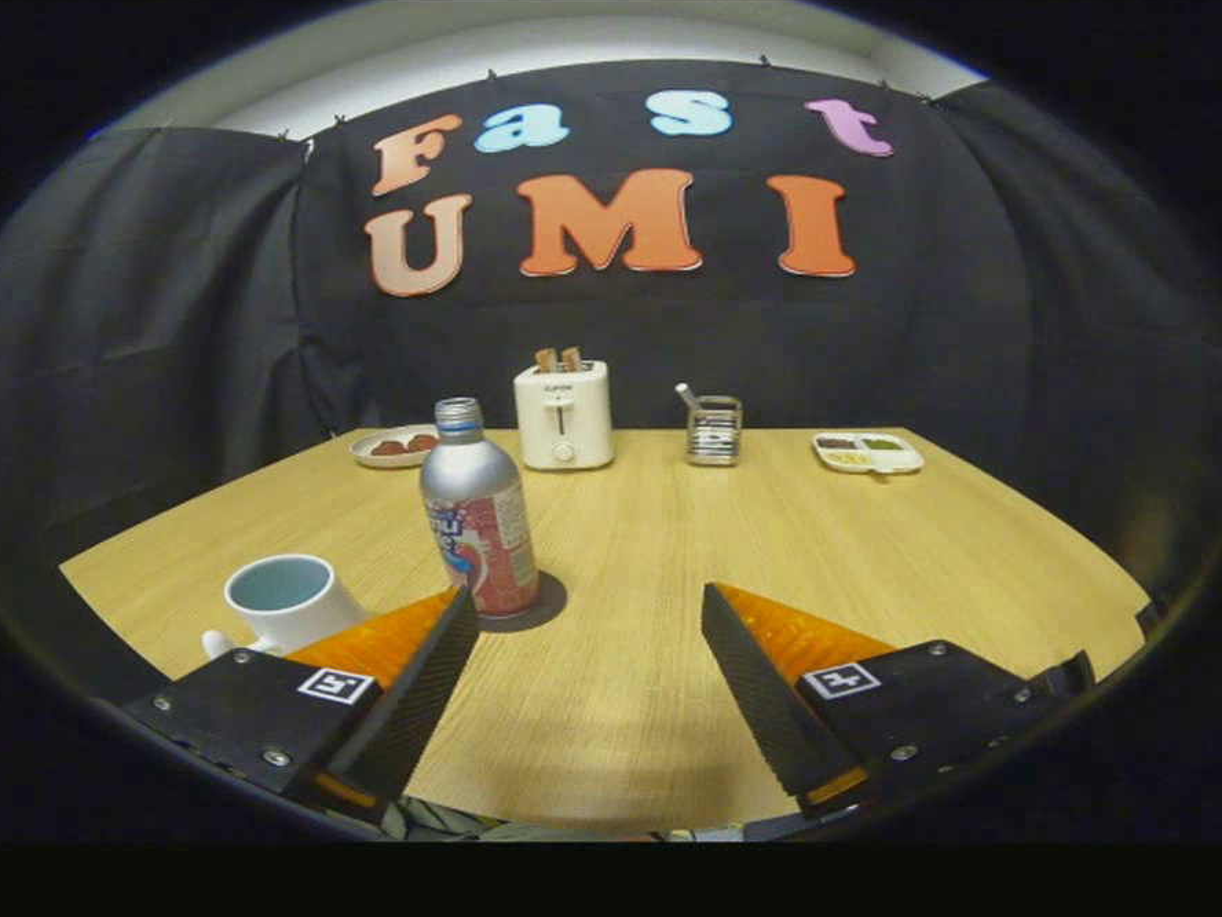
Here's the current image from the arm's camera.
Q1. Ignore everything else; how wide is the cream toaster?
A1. 13.2 cm.

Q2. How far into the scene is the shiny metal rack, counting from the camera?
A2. 63.1 cm.

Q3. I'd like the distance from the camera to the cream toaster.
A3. 60.8 cm.

